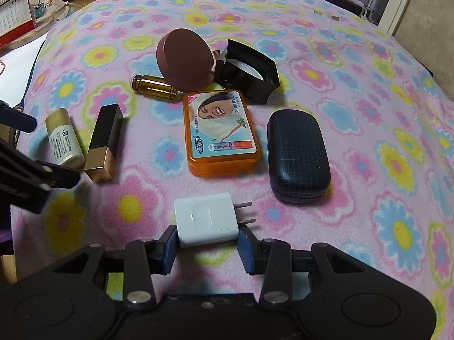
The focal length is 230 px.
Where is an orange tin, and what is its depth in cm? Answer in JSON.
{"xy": [221, 129], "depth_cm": 18.5}
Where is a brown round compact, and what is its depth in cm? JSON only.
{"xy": [184, 59], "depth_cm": 21.8}
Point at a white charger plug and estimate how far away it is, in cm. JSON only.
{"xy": [205, 218], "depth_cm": 13.5}
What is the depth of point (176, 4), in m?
0.46
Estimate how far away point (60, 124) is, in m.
0.20
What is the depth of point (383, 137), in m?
0.22
